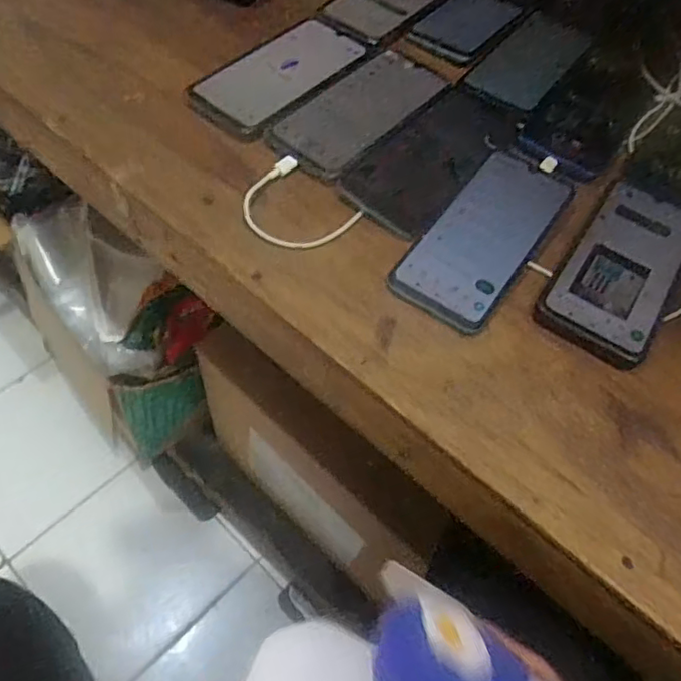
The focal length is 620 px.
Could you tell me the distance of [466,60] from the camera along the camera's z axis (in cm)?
58.5

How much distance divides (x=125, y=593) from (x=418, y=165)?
89.0cm

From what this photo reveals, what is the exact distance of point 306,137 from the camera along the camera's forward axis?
1.674ft

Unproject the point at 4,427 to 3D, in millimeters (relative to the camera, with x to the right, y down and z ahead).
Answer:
(-655, 170, 1198)

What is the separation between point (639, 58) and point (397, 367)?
0.429 metres

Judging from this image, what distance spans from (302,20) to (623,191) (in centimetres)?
34.5

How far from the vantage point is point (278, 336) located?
0.444m

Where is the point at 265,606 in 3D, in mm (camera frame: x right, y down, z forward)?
(-127, 448, 1033)

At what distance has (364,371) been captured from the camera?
1.316 feet

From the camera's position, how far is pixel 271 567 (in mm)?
1061

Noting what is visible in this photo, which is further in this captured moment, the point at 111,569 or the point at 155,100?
the point at 111,569

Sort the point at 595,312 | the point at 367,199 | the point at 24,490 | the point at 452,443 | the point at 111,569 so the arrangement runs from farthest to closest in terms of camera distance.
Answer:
the point at 24,490 > the point at 111,569 > the point at 367,199 > the point at 595,312 > the point at 452,443

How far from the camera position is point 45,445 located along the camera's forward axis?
1.228m

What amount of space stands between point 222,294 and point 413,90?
260mm

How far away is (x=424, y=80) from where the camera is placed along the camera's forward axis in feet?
1.860

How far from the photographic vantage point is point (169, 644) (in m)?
0.995

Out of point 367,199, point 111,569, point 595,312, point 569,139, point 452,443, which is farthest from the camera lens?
point 111,569

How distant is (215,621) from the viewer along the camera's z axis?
39.85 inches

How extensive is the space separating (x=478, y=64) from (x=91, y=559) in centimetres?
97.5

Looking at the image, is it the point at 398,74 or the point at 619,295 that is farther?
the point at 398,74

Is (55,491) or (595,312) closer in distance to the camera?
(595,312)

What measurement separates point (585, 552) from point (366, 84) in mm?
421

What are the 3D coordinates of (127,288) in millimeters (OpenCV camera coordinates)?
(-323, -79, 936)
